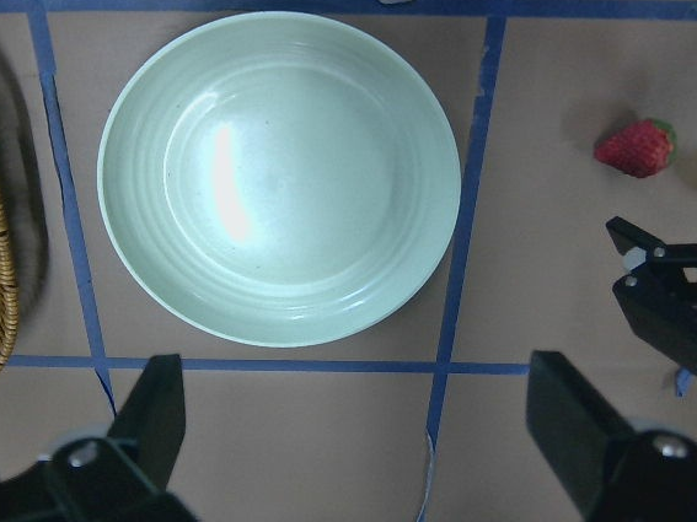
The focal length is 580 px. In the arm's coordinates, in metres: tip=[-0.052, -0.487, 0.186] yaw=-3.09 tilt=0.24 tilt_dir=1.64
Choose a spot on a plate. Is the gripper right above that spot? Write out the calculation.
Plate: pixel (277, 171)
Spot straight below the gripper: (337, 157)
Offset right in the image ≈ -0.033 m
Offset up in the image ≈ -0.008 m
Image right, in the arm's axes = (cos(yaw), sin(yaw)) = (cos(-3.09), sin(-3.09)) = (-0.999, -0.052)
Image up, in the arm's axes = (-sin(yaw), cos(yaw)) = (0.052, -0.999)
Move = offset right × image right + offset up × image up = -0.033 × (-0.999, -0.052) + (-0.008) × (0.052, -0.999) = (0.033, 0.010) m
New position = tip + move = (-0.052, -0.487) + (0.033, 0.010) = (-0.019, -0.477) m
Length of the move = √(0.033² + 0.010²) = 0.034 m
Lined up (within 0.02 m)? 0.034 ≥ 0.02, so no
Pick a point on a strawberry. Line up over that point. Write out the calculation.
Strawberry: pixel (641, 150)
Spot straight below the gripper: (337, 157)
Offset right in the image ≈ 0.157 m
Offset up in the image ≈ 0.007 m
Image right, in the arm's axes = (cos(yaw), sin(yaw)) = (cos(-3.09), sin(-3.09)) = (-0.999, -0.052)
Image up, in the arm's axes = (-sin(yaw), cos(yaw)) = (0.052, -0.999)
Move = offset right × image right + offset up × image up = 0.157 × (-0.999, -0.052) + 0.007 × (0.052, -0.999) = (-0.156, -0.015) m
New position = tip + move = (-0.052, -0.487) + (-0.156, -0.015) = (-0.208, -0.502) m
Length of the move = √((-0.156)² + (-0.015)²) = 0.157 m
Lined up already (within 0.02 m)? 0.157 ≥ 0.02, so no
